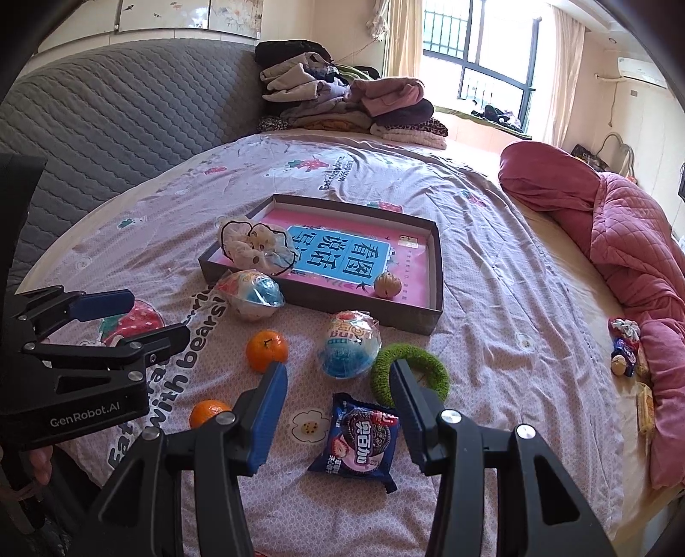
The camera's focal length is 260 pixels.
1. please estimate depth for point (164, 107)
About 584 mm.
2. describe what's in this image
A black gripper reaches over a bed with a printed sheet, where a shallow box, oranges, wrapped snacks and a fuzzy green ring are laid out, with folded clothes and a window behind.
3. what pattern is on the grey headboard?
quilted diamond stitching
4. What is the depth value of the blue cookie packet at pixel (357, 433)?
180 mm, roughly.
